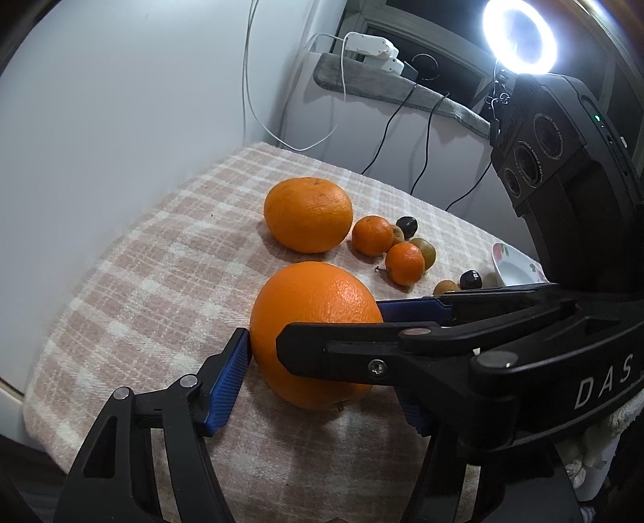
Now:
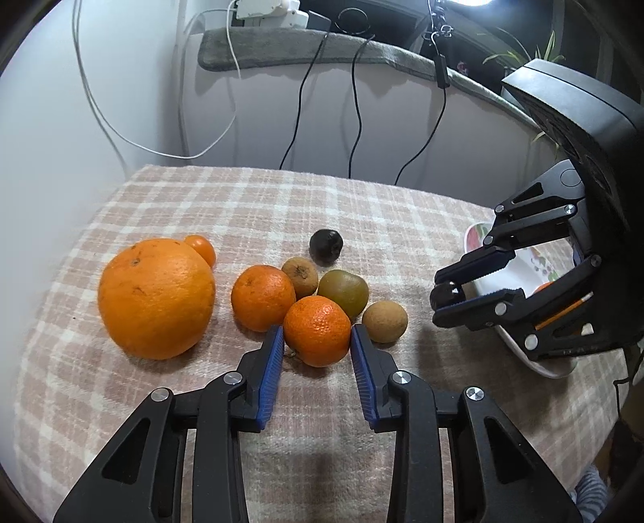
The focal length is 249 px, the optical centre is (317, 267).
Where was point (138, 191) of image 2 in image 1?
[261, 157]
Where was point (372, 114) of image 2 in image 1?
[436, 156]
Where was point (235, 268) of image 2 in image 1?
hidden
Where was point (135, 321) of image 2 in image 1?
[316, 212]
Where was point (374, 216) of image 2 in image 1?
[433, 224]
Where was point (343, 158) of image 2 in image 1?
[407, 186]
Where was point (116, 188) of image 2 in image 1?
[239, 148]
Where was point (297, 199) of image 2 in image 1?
[384, 199]
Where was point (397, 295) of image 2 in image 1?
[446, 269]
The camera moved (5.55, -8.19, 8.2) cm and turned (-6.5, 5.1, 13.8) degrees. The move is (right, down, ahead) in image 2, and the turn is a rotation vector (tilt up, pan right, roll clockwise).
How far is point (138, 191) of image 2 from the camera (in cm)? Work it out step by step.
Same point in image 1: (261, 157)
Lens distortion: too large to triangulate
Estimated depth ≈ 22.1 cm
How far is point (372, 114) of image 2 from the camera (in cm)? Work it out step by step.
Same point in image 1: (436, 156)
Lens distortion: too large to triangulate
Estimated depth ≈ 38.3 cm
